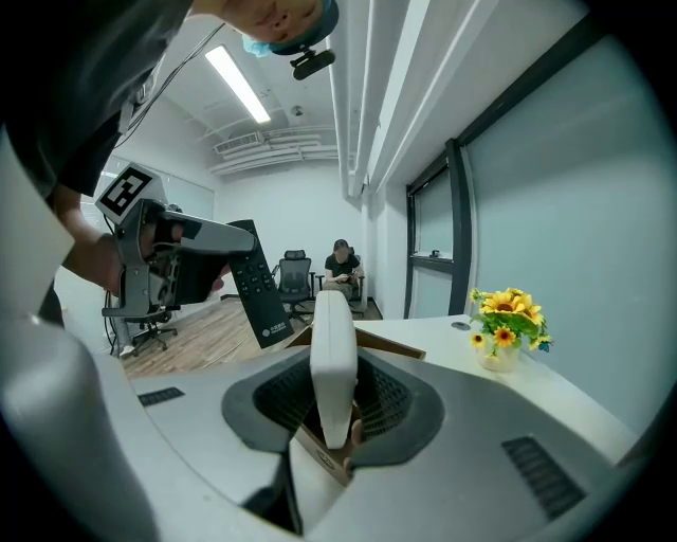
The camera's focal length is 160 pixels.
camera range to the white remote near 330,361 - 7 cm
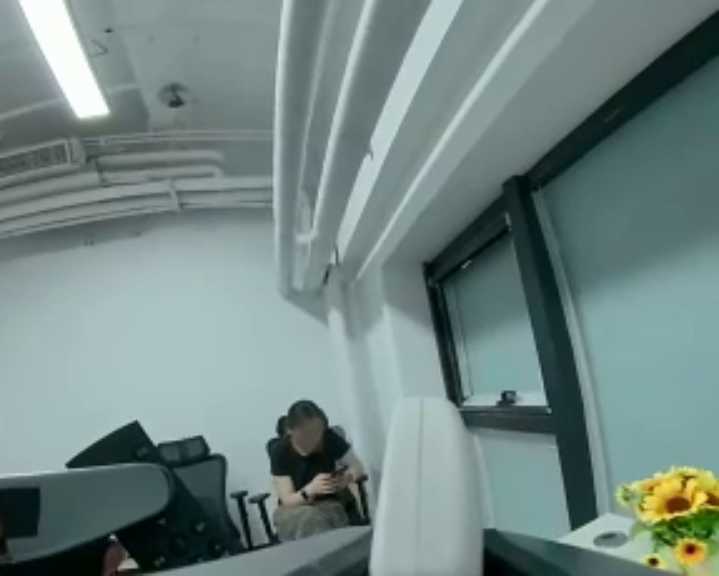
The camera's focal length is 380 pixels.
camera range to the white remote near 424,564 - 6 cm
